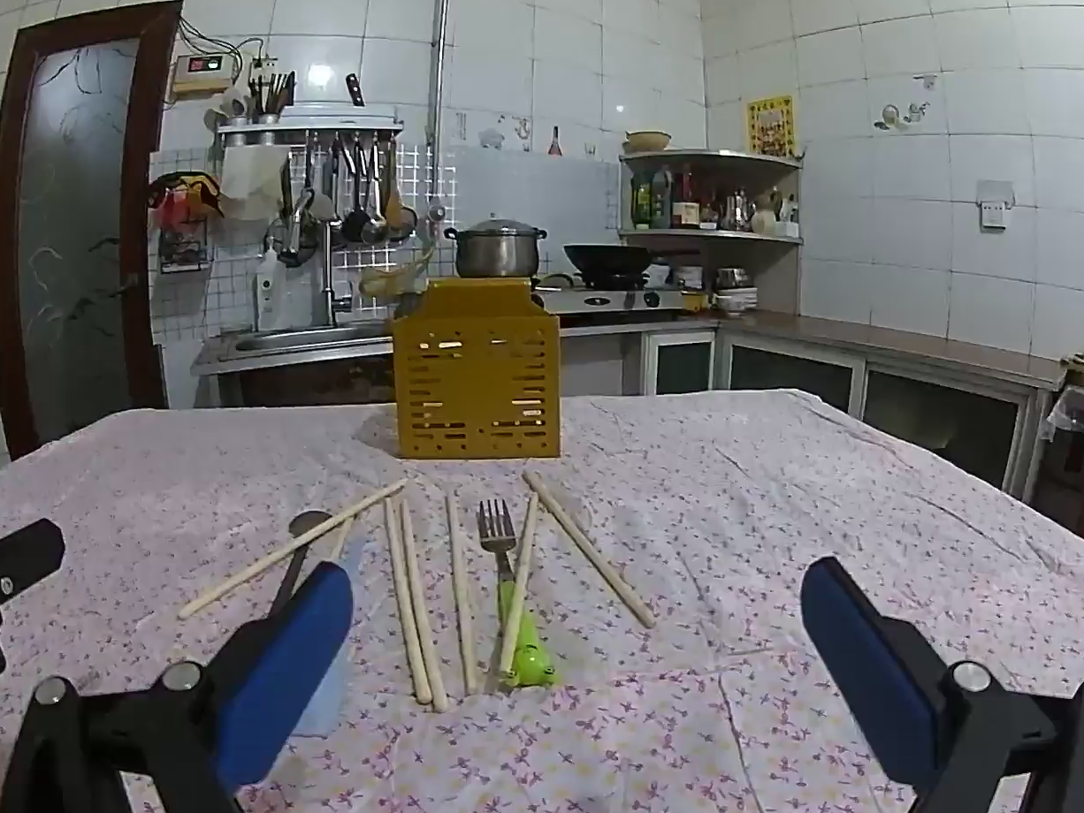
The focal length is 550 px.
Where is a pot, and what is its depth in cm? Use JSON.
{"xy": [500, 246], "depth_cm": 146.2}
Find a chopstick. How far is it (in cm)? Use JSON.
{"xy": [618, 586], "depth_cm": 28.1}
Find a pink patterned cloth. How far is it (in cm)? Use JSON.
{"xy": [687, 805], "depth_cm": 14.8}
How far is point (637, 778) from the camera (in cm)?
16.2
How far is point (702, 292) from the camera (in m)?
1.810
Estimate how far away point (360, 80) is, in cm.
145.3
